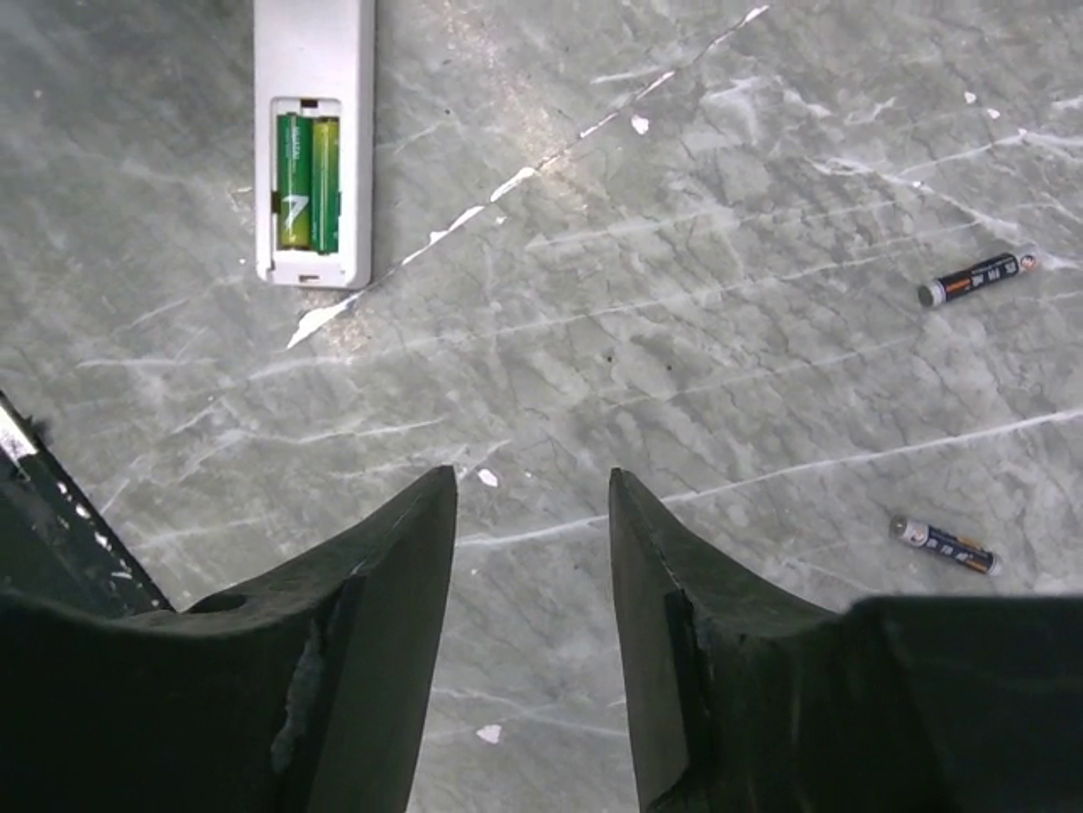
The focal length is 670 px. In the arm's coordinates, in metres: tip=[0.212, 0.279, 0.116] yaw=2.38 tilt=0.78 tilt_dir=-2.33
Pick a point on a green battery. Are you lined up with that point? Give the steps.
Green battery: pixel (295, 127)
Going straight down, the gripper lands at: (544, 424)
Error right in the image ≈ -0.082 m
Error up in the image ≈ 0.104 m
Image right, in the arm's axes = (cos(yaw), sin(yaw)) = (cos(2.38), sin(2.38)) = (-0.724, 0.690)
Image up, in the arm's axes = (-sin(yaw), cos(yaw)) = (-0.690, -0.724)
Move = error right * image right + error up * image up = -0.082 * (-0.724, 0.690) + 0.104 * (-0.690, -0.724) = (-0.012, -0.132) m
Target = tip + move = (0.212, 0.279) + (-0.012, -0.132) = (0.200, 0.147) m
Distance to move = sqrt((-0.012)^2 + (-0.132)^2) = 0.133 m
Lined up (within 0.02 m)? 0.133 >= 0.02, so no
